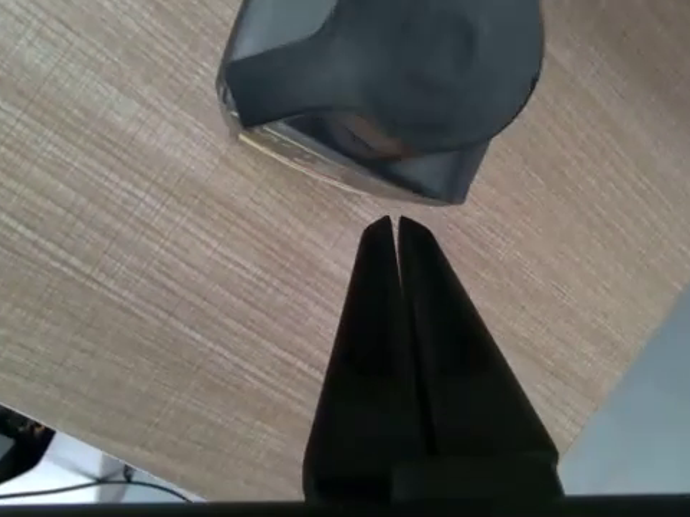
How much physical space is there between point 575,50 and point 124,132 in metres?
0.192

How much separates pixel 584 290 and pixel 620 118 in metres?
0.083

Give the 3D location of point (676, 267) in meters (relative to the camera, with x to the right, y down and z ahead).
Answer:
(0.170, 0.005, 0.235)

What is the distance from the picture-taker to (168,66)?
17.4 cm

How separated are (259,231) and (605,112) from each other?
166 mm

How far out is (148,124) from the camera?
17.5 centimetres

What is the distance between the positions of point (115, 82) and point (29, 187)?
0.049 m

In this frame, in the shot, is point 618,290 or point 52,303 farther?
point 618,290

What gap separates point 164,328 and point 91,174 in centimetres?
6.4

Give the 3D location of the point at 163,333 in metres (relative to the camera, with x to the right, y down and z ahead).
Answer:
(-0.072, 0.030, 0.188)

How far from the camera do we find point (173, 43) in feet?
0.567

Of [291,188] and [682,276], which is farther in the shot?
[682,276]

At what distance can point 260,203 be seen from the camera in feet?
0.616

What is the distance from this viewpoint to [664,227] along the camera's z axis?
9.04 inches

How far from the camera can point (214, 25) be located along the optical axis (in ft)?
0.573

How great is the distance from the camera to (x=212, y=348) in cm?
19.3

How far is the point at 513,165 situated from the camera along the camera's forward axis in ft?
0.679

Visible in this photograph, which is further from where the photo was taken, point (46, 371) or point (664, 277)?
point (664, 277)

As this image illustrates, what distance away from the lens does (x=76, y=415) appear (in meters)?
0.187

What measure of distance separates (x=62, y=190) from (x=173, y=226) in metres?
0.040

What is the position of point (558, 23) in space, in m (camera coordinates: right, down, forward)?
(0.093, -0.103, 0.202)
